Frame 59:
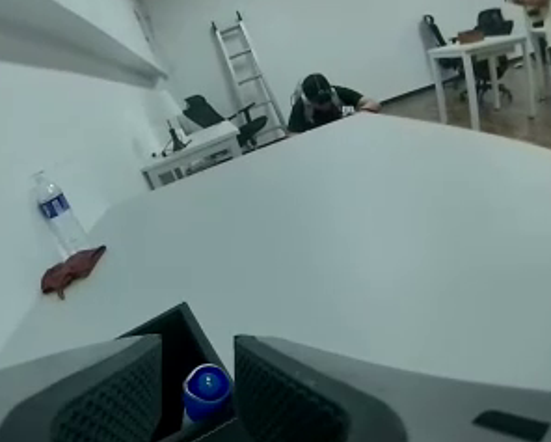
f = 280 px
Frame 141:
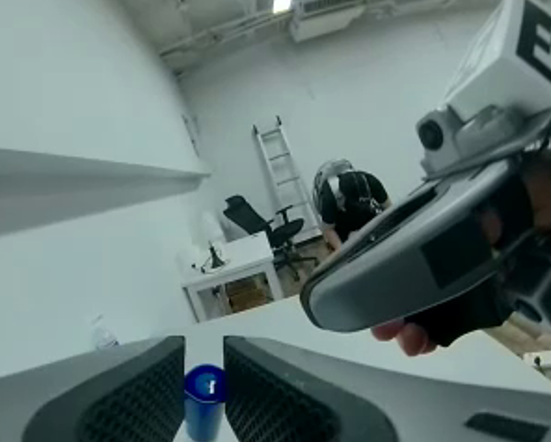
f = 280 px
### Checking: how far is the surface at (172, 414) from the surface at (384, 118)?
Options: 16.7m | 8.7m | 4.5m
4.5m

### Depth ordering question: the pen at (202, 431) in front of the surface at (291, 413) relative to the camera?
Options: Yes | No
No

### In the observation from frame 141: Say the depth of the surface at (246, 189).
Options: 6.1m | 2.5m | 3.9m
3.9m

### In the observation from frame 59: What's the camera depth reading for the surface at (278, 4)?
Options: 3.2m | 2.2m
3.2m

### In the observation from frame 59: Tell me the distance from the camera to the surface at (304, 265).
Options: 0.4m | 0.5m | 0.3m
0.4m

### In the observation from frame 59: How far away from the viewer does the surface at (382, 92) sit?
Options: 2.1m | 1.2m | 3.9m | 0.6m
3.9m

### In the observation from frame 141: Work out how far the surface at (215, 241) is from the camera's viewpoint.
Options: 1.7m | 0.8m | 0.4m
1.7m

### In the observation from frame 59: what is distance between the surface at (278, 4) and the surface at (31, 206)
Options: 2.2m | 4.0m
4.0m

